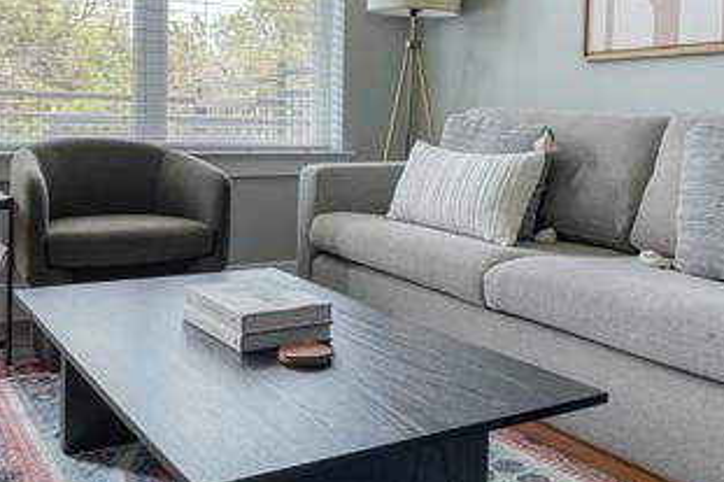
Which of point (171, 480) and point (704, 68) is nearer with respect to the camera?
point (171, 480)

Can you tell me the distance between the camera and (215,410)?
1.27m

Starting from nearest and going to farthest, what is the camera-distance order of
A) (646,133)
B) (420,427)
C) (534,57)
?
(420,427), (646,133), (534,57)

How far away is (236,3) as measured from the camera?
3.56 meters

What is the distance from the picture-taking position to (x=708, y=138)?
217cm

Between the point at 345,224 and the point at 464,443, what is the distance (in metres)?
1.40

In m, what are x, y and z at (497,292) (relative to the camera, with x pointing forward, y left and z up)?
(2.24, -0.35, -0.12)

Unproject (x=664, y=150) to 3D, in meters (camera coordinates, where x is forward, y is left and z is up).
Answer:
(2.55, -0.91, 0.29)

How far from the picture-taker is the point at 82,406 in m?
1.95

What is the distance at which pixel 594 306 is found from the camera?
1.96 m

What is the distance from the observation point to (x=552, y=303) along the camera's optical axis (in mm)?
2071

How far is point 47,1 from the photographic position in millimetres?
3071

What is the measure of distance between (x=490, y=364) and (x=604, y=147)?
138cm

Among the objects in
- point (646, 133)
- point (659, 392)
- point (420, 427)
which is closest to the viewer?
point (420, 427)

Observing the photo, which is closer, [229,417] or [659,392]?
[229,417]

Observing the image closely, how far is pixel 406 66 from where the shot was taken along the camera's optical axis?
12.7 feet

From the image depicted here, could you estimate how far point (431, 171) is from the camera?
2.85m

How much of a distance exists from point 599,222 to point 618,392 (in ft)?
2.75

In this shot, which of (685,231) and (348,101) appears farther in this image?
(348,101)

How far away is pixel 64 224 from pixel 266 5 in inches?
61.1

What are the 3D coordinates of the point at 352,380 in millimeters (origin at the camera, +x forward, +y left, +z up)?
(1445, 21, -231)

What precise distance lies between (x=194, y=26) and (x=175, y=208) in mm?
913

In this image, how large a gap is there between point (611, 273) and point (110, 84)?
7.04ft
